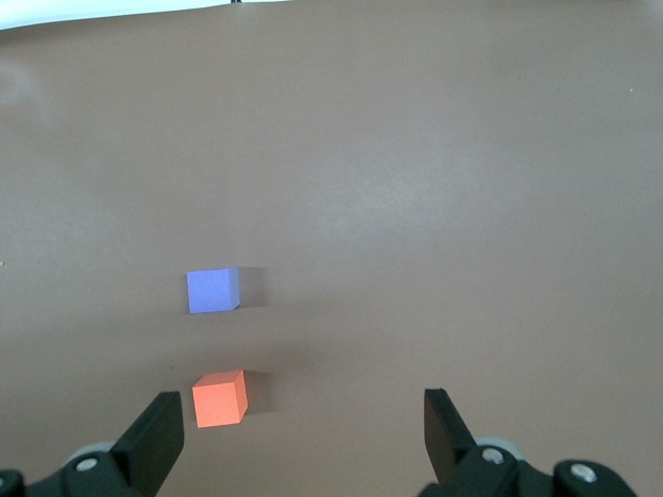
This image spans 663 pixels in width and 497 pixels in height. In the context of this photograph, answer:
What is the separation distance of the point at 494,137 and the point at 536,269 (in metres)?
0.22

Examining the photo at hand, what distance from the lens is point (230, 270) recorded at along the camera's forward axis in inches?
23.42

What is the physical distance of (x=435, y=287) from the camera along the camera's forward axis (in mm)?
645

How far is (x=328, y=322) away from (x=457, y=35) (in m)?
0.49

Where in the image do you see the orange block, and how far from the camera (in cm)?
(219, 399), 59.2 cm

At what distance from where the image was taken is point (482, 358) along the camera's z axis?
0.65 metres

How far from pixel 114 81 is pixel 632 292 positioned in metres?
0.88

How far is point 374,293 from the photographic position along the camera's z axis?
0.65 meters

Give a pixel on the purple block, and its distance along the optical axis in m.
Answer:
[213,290], 0.582 m

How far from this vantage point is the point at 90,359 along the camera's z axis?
647mm

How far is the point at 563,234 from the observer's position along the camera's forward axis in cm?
64.2

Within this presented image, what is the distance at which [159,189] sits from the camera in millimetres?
639

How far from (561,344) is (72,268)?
0.78 meters

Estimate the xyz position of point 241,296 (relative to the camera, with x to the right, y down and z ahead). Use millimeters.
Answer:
(-141, 76, 645)

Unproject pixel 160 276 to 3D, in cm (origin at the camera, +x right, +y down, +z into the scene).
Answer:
(-26.8, 4.4, 64.4)

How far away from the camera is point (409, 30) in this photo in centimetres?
63.1
